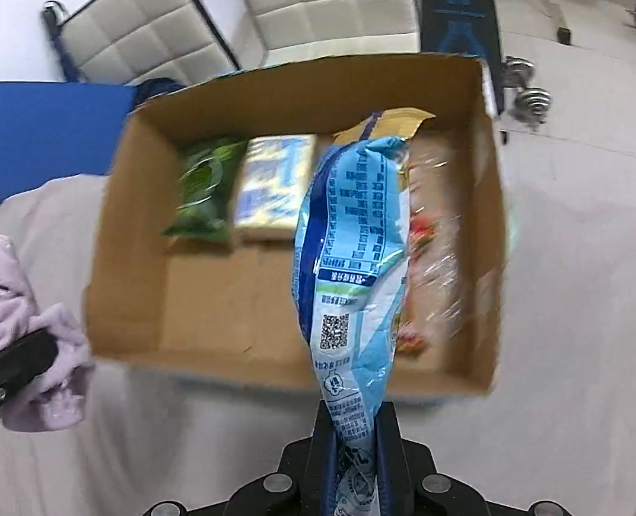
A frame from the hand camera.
Is the tall light-blue foil snack bag @ (x=355, y=266) nearer the camera than the spot at (x=565, y=64), or is it the reverse?
a. the tall light-blue foil snack bag @ (x=355, y=266) b. the spot at (x=565, y=64)
a
the depth at the spot at (x=81, y=369)?
a. 14.6 cm b. 23.5 cm c. 5.6 cm d. 9.0 cm
a
camera to the spot at (x=105, y=61) distance pls
a. 74.4 cm b. 46.3 cm
a
I'd like the distance from the camera to the spot at (x=322, y=208).
a. 9.7 cm b. 17.6 cm
a
what depth is the spot at (x=305, y=93) at
a. 64.0 cm b. 30.9 cm
b
From the camera, how far is the spot at (x=562, y=293)?
a. 17.5 cm b. 26.7 cm
b
